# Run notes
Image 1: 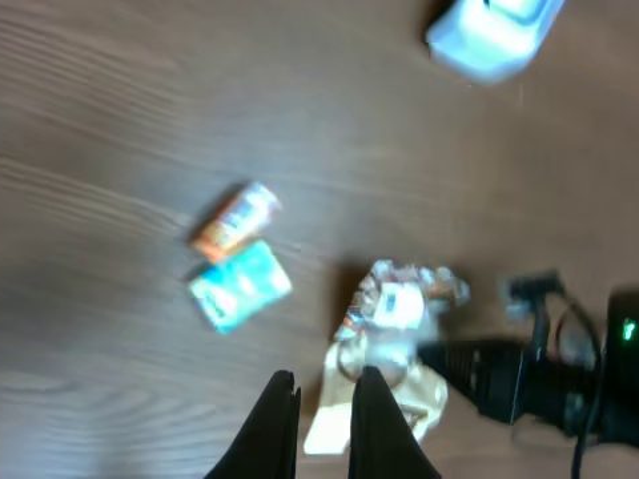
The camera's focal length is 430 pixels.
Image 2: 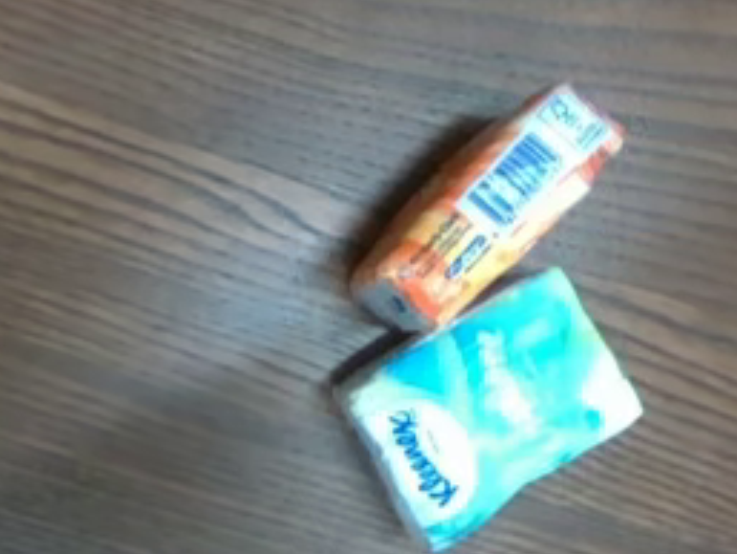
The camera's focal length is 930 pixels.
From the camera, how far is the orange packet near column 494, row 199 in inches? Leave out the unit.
9.8

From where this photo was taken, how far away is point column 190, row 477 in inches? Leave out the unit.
11.0

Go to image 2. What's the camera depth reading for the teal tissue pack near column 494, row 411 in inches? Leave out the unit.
10.5

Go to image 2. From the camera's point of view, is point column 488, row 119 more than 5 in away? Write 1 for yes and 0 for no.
1

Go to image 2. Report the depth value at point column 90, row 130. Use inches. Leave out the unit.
10.8

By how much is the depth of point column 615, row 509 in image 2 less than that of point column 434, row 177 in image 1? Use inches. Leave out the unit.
6.2

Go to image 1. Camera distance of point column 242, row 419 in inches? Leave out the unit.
15.9

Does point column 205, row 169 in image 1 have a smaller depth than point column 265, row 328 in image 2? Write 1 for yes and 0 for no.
0

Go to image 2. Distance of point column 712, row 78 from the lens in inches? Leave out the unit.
12.6

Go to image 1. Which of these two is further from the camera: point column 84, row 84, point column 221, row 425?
point column 221, row 425

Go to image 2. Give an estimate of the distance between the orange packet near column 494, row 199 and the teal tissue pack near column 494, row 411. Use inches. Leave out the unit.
2.4

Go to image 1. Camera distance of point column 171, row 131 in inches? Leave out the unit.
14.4

